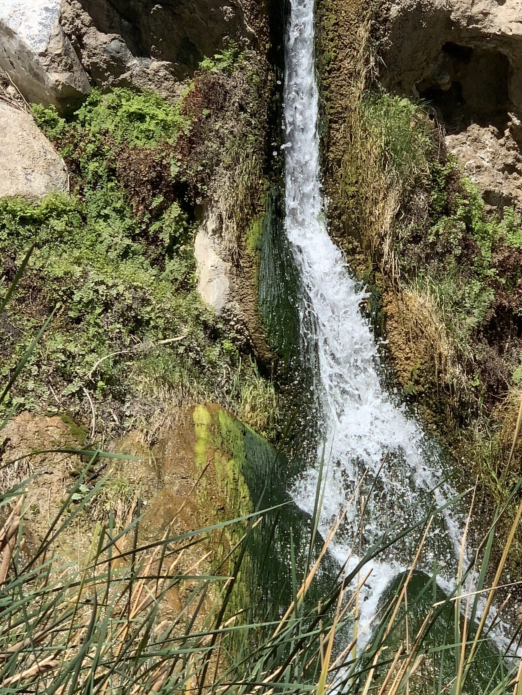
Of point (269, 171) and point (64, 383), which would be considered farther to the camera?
point (269, 171)

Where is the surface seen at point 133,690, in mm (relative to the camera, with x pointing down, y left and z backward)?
(715, 262, -2774)

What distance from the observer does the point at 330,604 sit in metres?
2.56

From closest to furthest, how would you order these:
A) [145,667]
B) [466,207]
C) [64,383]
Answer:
[145,667]
[64,383]
[466,207]

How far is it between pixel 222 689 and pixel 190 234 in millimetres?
7004

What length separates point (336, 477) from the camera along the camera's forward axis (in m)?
8.68

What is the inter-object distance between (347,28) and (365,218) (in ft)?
5.55

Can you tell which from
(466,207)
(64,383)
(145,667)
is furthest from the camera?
(466,207)

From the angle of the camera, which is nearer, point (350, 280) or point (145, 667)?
point (145, 667)

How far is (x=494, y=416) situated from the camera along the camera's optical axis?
880 centimetres

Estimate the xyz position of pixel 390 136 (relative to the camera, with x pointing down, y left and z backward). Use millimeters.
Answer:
(-1615, -985, -9746)

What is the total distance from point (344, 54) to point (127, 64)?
172 cm

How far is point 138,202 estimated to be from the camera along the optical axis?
374 inches

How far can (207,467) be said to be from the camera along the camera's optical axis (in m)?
7.47

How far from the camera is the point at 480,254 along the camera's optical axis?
9.50m

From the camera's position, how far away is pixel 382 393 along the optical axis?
915cm

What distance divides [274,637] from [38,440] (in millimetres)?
5223

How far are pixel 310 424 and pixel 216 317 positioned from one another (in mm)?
994

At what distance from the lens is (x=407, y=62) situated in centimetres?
992

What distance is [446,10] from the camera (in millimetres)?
9603

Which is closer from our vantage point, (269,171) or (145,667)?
(145,667)

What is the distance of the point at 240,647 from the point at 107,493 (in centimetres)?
374

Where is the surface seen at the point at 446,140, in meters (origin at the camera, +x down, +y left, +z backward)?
(-1.65, -1.46, -10.07)
